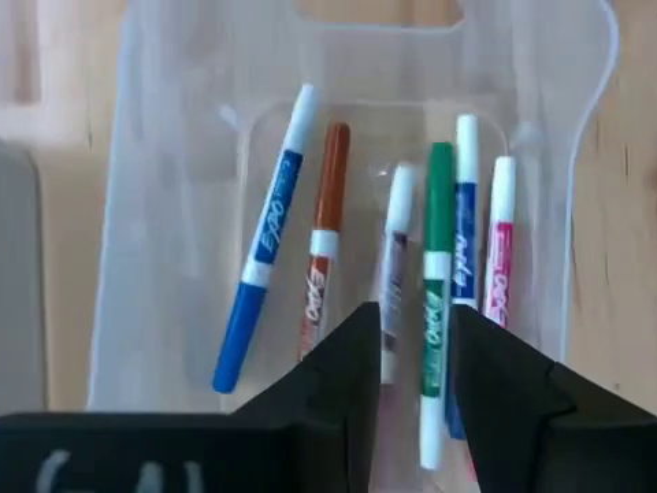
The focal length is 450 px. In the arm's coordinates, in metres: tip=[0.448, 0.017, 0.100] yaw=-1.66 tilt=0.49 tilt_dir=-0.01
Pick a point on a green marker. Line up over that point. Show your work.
Green marker: pixel (434, 275)
Going straight down, the gripper lands at: (414, 323)
Offset right in the image: about 0.008 m
Offset up in the image: about 0.020 m
Image right, in the arm's axes = (cos(yaw), sin(yaw)) = (cos(-1.66), sin(-1.66)) = (-0.089, -0.996)
Image up, in the arm's axes = (-sin(yaw), cos(yaw)) = (0.996, -0.089)
Move = offset right * image right + offset up * image up = 0.008 * (-0.089, -0.996) + 0.020 * (0.996, -0.089) = (0.019, -0.010) m
New position = tip + move = (0.448, 0.017) + (0.019, -0.010) = (0.467, 0.007) m
Length of the move = sqrt(0.019^2 + (-0.010)^2) = 0.021 m
Lined up already (within 0.02 m)? 0.021 >= 0.02, so no
